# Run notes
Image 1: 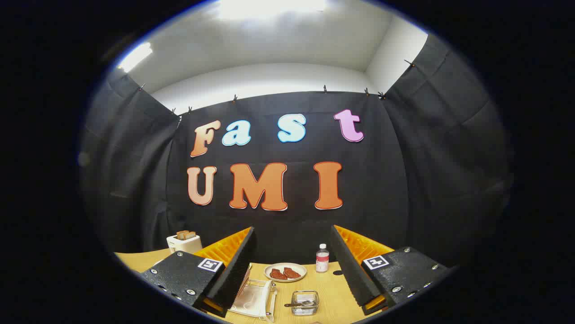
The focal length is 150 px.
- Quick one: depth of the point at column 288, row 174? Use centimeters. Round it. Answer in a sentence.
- The point at column 288, row 174 sits 80 centimetres from the camera.
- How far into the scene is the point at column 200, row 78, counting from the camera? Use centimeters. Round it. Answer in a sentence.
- From the lens, the point at column 200, row 78 is about 144 centimetres away.
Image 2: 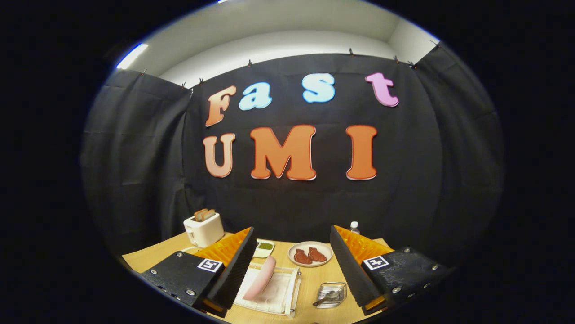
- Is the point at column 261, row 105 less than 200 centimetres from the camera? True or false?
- true
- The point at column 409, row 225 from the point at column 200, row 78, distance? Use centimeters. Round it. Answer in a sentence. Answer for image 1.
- The distance from the point at column 409, row 225 to the point at column 200, row 78 is 292 centimetres.
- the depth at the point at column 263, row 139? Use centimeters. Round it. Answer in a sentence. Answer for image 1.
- The point at column 263, row 139 appears at a camera distance of 89 centimetres.
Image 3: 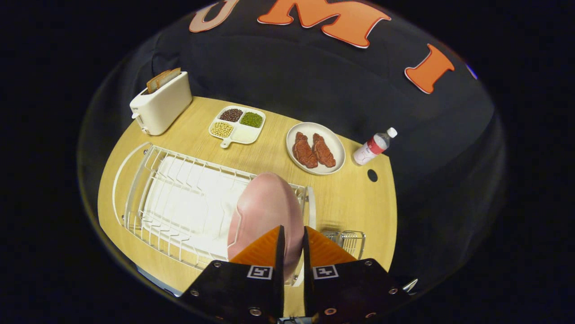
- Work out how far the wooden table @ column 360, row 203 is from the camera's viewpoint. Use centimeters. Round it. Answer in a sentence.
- The distance from the camera to the wooden table @ column 360, row 203 is 40 centimetres.
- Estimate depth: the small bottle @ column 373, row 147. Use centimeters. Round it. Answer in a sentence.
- The z-distance from the camera to the small bottle @ column 373, row 147 is 39 centimetres.
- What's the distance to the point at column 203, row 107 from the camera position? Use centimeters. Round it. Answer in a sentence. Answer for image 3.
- The distance from the camera to the point at column 203, row 107 is 41 centimetres.
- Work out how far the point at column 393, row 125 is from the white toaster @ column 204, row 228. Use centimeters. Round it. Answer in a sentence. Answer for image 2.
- The vector from the point at column 393, row 125 to the white toaster @ column 204, row 228 has a length of 107 centimetres.
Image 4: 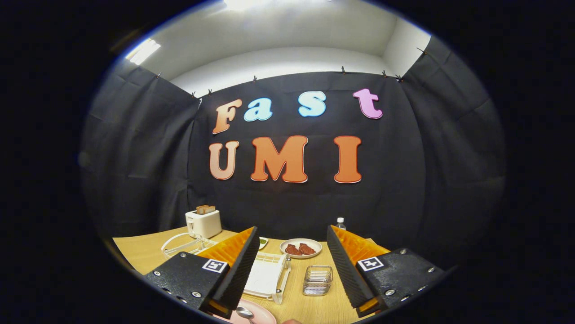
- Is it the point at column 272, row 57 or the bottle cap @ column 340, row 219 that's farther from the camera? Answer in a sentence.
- Of the two, the point at column 272, row 57 and the bottle cap @ column 340, row 219, the farther is the point at column 272, row 57.
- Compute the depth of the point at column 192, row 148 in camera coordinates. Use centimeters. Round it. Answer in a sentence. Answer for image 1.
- Looking through the camera, the point at column 192, row 148 is about 95 centimetres away.
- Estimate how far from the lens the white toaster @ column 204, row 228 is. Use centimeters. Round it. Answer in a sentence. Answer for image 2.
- The white toaster @ column 204, row 228 lies at roughly 52 centimetres from the camera.
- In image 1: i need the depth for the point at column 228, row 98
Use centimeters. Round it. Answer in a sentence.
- The estimated depth of the point at column 228, row 98 from the camera is 122 centimetres.
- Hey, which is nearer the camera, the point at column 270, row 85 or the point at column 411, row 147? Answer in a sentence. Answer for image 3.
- Between the point at column 270, row 85 and the point at column 411, row 147, the lens is nearest to the point at column 270, row 85.
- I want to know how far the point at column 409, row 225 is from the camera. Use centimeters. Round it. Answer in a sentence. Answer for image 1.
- The z-distance from the camera to the point at column 409, row 225 is 62 centimetres.
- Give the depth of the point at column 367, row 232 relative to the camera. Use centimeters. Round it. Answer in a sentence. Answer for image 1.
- The point at column 367, row 232 sits 67 centimetres from the camera.
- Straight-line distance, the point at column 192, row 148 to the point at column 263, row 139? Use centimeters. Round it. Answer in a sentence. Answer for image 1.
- Between the point at column 192, row 148 and the point at column 263, row 139, the distance is 60 centimetres.
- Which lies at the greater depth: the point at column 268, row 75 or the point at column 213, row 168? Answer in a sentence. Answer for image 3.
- Between the point at column 268, row 75 and the point at column 213, row 168, the greater distance from the camera belongs to the point at column 268, row 75.
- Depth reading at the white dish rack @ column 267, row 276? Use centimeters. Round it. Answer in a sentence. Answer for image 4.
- Measured from the camera, the white dish rack @ column 267, row 276 is 34 centimetres away.
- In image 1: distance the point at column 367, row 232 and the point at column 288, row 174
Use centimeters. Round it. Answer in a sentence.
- In the real scene, the point at column 367, row 232 and the point at column 288, row 174 are separated by 59 centimetres, point to point.
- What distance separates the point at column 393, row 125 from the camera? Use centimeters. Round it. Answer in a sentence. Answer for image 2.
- The distance between the camera and the point at column 393, row 125 comes out to 60 centimetres.
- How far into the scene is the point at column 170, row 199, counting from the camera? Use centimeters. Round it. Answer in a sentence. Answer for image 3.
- The point at column 170, row 199 is at a depth of 25 centimetres.
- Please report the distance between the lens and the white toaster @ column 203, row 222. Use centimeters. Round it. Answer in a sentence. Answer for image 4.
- The z-distance from the camera to the white toaster @ column 203, row 222 is 57 centimetres.
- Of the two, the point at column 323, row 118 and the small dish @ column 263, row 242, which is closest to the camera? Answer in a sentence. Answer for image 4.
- Of the point at column 323, row 118 and the small dish @ column 263, row 242, the shallower in depth is the small dish @ column 263, row 242.
